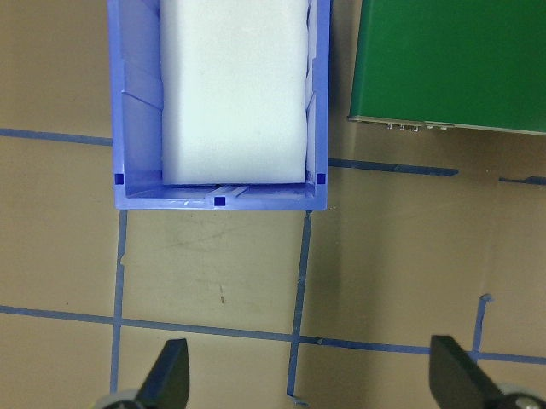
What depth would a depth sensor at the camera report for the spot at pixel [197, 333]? about 53.5 centimeters
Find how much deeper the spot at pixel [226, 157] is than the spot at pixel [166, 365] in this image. about 35.1 centimeters
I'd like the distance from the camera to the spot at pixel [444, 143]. about 49.1 centimeters
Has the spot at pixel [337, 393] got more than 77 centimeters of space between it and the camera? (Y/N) N
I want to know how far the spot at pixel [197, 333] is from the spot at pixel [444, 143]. about 40.6 centimeters
